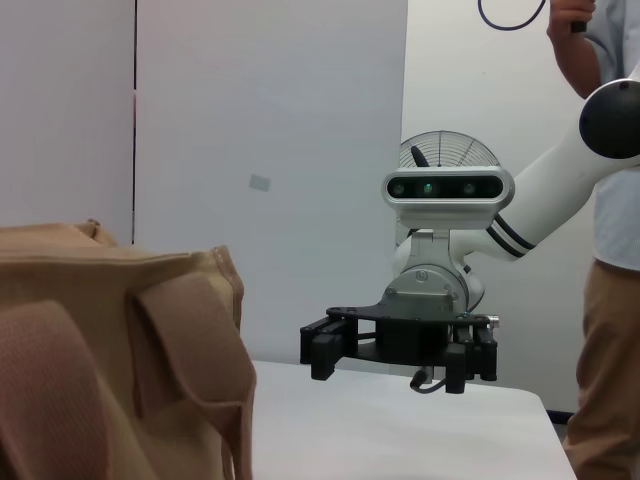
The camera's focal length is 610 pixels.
What distance is the spot at column 200, row 151 from the camera at?
1: 1537mm
2: 889mm
Answer: 2: 889mm
What distance is the spot at column 279, row 109 from the camera at?
1: 1523mm
2: 4775mm
3: 2697mm
4: 860mm
Answer: 4: 860mm
What distance is the spot at column 377, row 417 from the camera at?
1: 1767mm
2: 1071mm
3: 649mm
Answer: 3: 649mm
What distance is the spot at column 92, row 33 from the camera at?
1: 822mm
2: 584mm
3: 1156mm
Answer: 1: 822mm
What distance is the spot at column 400, row 416 from the camera at?
1: 376mm
2: 653mm
Answer: 2: 653mm
What distance is the spot at column 38, row 180 from the camera at?
1: 237mm
2: 343mm
3: 498mm
4: 722mm
Answer: 4: 722mm
